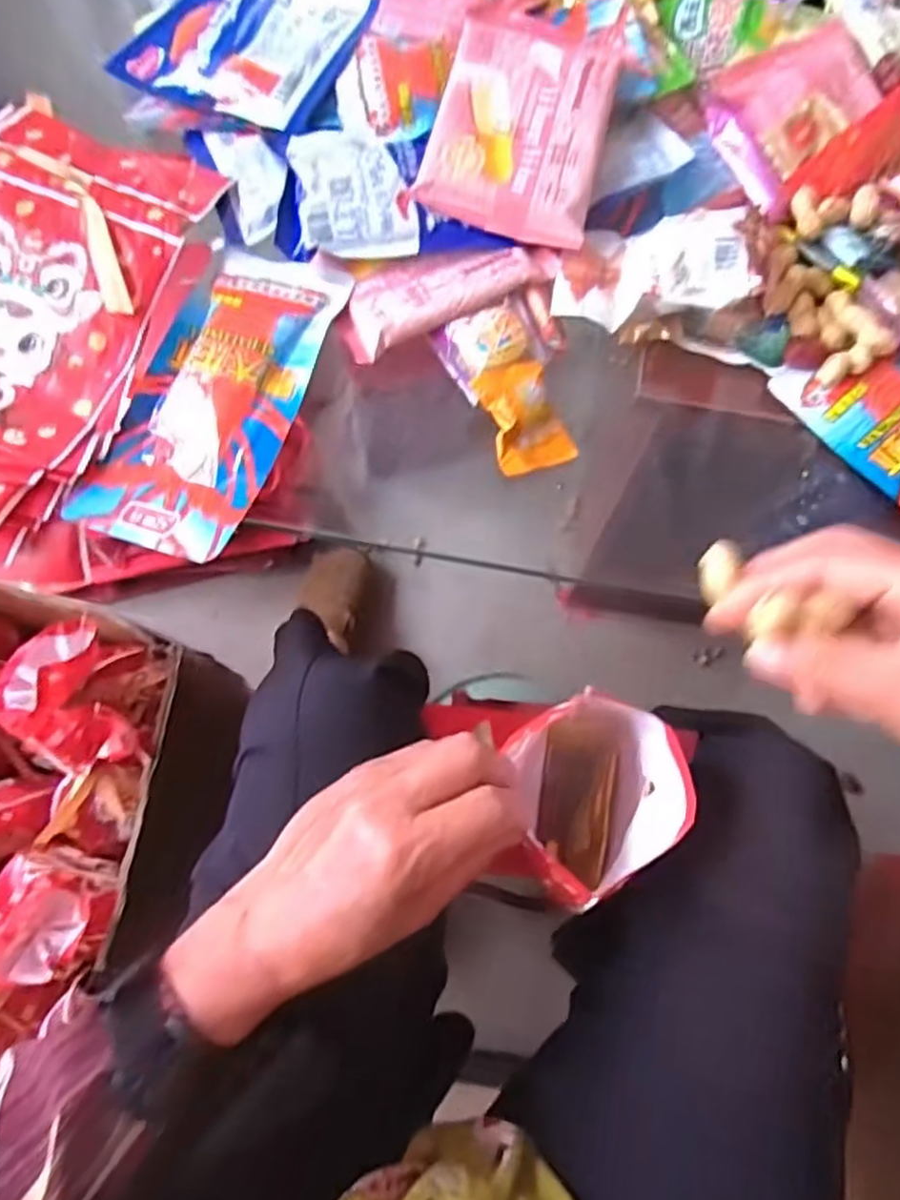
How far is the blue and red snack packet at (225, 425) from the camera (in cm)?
40.2
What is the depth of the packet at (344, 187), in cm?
42.5
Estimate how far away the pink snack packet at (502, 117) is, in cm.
42.5
